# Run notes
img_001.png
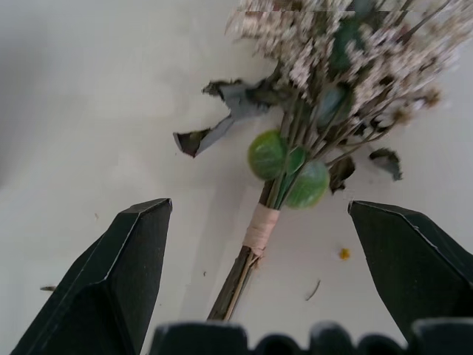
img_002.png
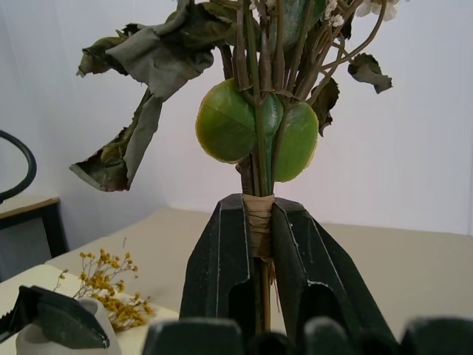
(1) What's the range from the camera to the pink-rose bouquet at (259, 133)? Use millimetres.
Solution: 88 mm
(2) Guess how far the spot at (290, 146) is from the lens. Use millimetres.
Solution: 94 mm
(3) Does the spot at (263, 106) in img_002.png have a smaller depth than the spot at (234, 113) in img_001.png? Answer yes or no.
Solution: yes
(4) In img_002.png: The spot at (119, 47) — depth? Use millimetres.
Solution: 87 mm
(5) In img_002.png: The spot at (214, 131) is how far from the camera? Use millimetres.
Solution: 90 mm
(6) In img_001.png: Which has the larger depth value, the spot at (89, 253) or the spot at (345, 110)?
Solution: the spot at (345, 110)
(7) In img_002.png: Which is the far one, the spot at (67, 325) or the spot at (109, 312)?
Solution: the spot at (109, 312)
